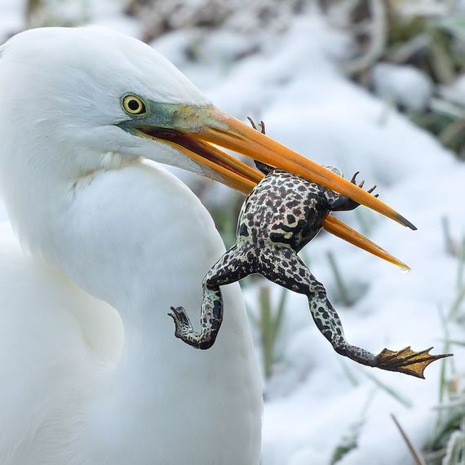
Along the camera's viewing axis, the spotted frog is 70.1 centimeters out.
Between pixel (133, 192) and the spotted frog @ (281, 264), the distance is 10.3 centimeters.
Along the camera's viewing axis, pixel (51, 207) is 77.5 centimeters out.
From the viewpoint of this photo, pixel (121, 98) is 74.6 centimeters away.
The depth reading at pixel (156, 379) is 79.5 centimeters.
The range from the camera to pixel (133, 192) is 76.0 centimeters.
